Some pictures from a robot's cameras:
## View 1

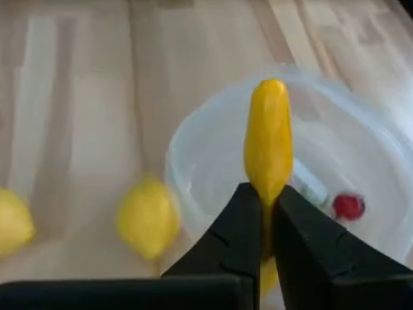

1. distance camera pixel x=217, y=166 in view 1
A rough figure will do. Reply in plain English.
Along the camera's viewing axis, pixel x=217, y=166 in view 1 is 296mm out.
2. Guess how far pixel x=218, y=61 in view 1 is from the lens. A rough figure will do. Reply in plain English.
The distance between the lens and pixel x=218, y=61 in view 1 is 366mm.
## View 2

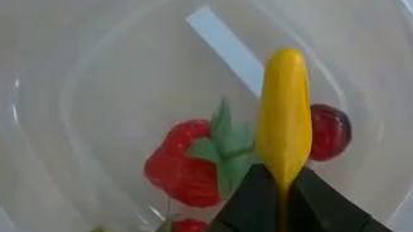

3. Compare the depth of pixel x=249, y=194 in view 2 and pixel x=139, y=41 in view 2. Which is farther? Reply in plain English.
Of pixel x=249, y=194 in view 2 and pixel x=139, y=41 in view 2, the camera is farther from pixel x=139, y=41 in view 2.
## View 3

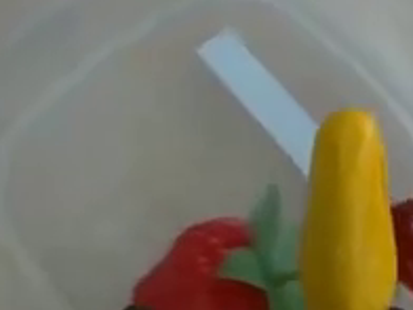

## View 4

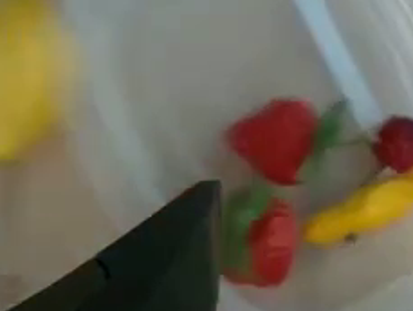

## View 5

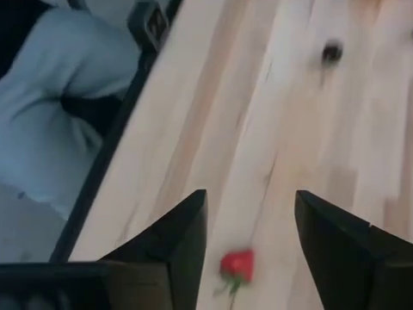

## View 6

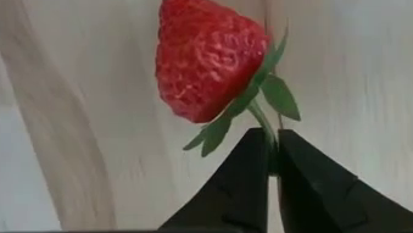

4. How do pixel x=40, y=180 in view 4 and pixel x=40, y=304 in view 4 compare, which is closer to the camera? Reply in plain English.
The nearer to the camera, of pixel x=40, y=180 in view 4 and pixel x=40, y=304 in view 4, is pixel x=40, y=304 in view 4.
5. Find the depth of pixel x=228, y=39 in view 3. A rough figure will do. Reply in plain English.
The depth of pixel x=228, y=39 in view 3 is 192mm.
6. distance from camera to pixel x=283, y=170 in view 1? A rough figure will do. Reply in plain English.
Along the camera's viewing axis, pixel x=283, y=170 in view 1 is 98mm out.
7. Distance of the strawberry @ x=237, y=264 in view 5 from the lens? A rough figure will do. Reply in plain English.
The range from the camera to the strawberry @ x=237, y=264 in view 5 is 280mm.
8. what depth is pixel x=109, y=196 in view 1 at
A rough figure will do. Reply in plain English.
The picture puts pixel x=109, y=196 in view 1 at a depth of 281mm.
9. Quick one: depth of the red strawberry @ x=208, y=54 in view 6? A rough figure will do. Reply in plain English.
Judging by eye, the red strawberry @ x=208, y=54 in view 6 is 107mm from the camera.
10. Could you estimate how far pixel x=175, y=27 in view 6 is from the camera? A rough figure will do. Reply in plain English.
The range from the camera to pixel x=175, y=27 in view 6 is 114mm.
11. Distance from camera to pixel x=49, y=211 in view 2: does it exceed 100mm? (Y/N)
Y.
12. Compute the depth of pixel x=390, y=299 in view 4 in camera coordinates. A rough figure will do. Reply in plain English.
From the lens, pixel x=390, y=299 in view 4 is about 227mm away.
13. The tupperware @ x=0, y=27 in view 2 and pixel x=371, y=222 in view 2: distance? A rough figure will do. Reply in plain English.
A string stretched from the tupperware @ x=0, y=27 in view 2 to pixel x=371, y=222 in view 2 would measure 163mm.
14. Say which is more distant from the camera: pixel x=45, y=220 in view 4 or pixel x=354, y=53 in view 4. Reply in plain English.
Of pixel x=45, y=220 in view 4 and pixel x=354, y=53 in view 4, the more remote from the camera is pixel x=354, y=53 in view 4.
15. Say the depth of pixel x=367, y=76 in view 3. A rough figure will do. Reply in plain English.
The range from the camera to pixel x=367, y=76 in view 3 is 192mm.
